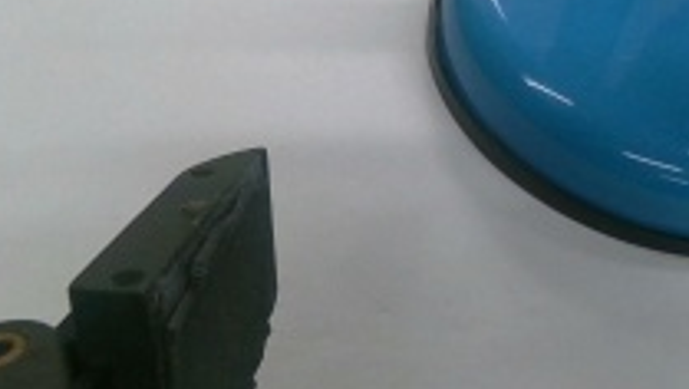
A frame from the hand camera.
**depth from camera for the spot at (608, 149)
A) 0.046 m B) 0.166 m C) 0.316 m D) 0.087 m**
B

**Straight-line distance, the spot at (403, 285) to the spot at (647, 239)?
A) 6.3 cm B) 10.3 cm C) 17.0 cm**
A

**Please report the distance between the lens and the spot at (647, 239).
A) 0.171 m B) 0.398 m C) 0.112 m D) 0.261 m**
A

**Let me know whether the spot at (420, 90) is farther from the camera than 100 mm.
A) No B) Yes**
B

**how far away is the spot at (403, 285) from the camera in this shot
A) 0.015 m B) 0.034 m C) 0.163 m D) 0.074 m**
C

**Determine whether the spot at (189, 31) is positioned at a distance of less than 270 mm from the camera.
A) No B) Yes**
B

